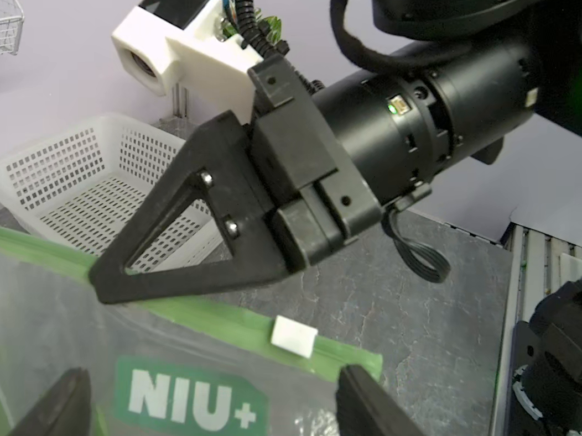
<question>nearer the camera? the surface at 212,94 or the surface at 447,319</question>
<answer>Between the surface at 212,94 and the surface at 447,319, the one closer to the camera is the surface at 212,94.</answer>
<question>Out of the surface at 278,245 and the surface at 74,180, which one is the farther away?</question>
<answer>Of the surface at 278,245 and the surface at 74,180, the one sitting further away is the surface at 74,180.</answer>
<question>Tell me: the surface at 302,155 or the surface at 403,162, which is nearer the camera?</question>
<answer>Looking at the surface at 302,155 and the surface at 403,162, the camera sits closer to the surface at 302,155.</answer>
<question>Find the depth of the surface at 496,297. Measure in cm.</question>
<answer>From the lens, the surface at 496,297 is about 59.9 cm away.</answer>
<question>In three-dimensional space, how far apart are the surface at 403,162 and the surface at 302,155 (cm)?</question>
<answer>distance from the surface at 403,162 to the surface at 302,155 is roughly 4.4 cm</answer>
